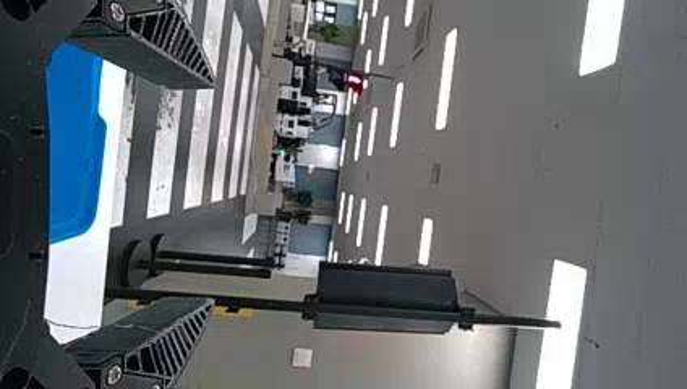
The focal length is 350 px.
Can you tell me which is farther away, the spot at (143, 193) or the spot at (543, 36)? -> The spot at (543, 36).
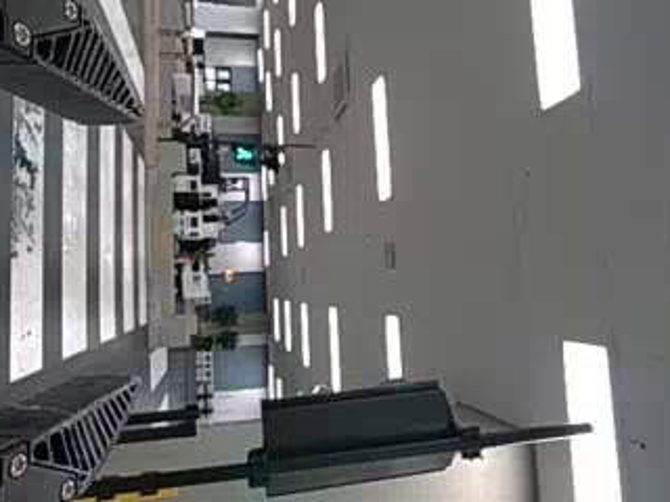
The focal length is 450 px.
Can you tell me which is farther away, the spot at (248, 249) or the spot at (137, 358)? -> The spot at (248, 249).
